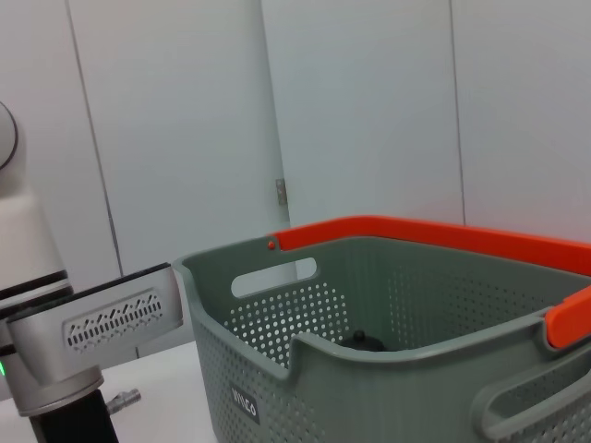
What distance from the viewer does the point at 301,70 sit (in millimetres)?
742

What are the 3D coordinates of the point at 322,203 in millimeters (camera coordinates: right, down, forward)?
(30, -30, 775)

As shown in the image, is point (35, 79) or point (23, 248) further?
point (35, 79)

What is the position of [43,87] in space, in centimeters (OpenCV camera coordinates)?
(-32.8, -17.6, 72.0)

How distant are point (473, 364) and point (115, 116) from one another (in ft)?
2.005

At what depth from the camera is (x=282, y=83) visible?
0.789 metres

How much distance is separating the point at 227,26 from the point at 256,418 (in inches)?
22.29

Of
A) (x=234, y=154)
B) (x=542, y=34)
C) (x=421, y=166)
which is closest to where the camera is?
(x=542, y=34)

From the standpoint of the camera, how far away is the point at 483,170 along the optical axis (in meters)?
0.525

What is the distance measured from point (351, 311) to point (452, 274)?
0.508 feet

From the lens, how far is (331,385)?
0.317 meters

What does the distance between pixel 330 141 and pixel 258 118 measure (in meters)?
0.156

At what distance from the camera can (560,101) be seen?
1.448 feet

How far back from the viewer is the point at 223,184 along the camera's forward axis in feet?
2.733

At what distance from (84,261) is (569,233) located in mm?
612

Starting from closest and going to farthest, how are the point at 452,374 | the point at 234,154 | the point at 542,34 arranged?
the point at 452,374 → the point at 542,34 → the point at 234,154

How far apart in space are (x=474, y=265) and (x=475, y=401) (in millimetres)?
229

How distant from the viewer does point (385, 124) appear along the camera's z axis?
24.80 inches

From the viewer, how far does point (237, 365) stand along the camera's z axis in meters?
0.433

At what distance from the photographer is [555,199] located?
46.4cm

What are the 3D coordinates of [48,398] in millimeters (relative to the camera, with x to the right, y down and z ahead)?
(-151, 103, 337)

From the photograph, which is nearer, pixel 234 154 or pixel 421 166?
pixel 421 166
